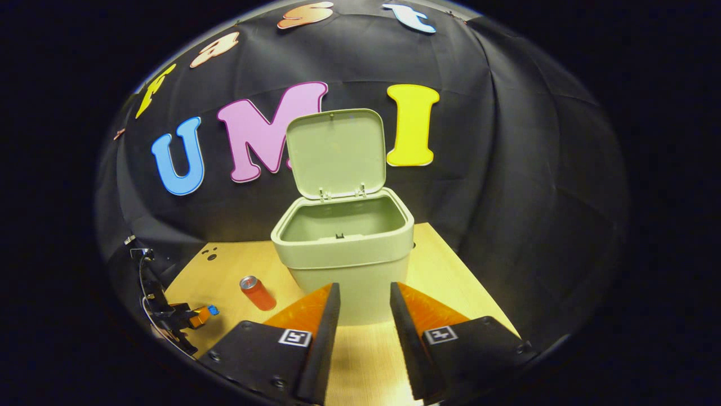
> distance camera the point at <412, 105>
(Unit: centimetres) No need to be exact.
About 43 centimetres
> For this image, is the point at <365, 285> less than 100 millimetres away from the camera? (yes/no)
No
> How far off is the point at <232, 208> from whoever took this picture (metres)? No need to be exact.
About 0.57 metres
